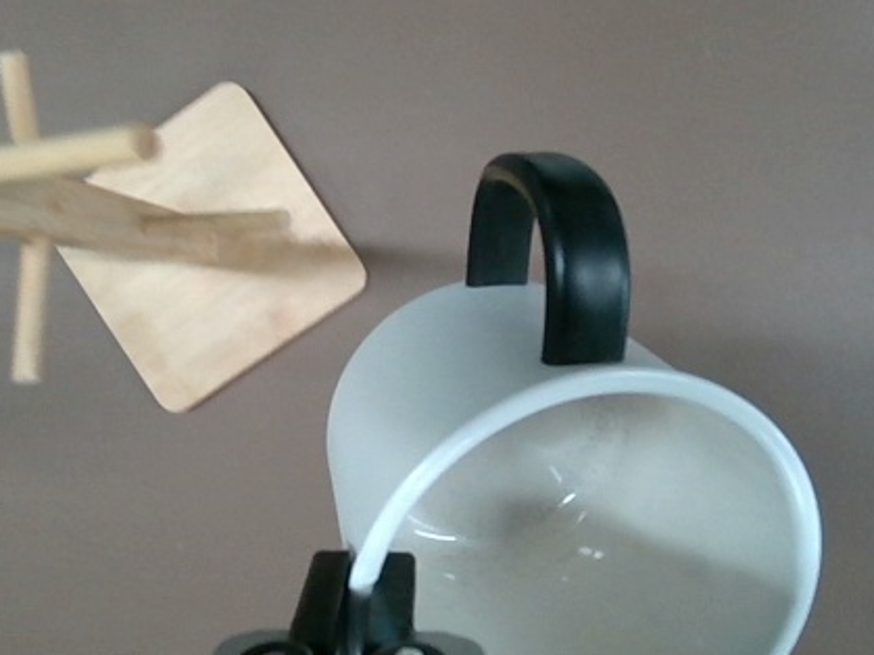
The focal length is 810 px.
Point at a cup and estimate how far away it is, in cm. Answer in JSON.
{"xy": [601, 512], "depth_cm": 21.8}
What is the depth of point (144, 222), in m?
0.39
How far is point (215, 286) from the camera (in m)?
0.52
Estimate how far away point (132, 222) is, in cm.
37.6
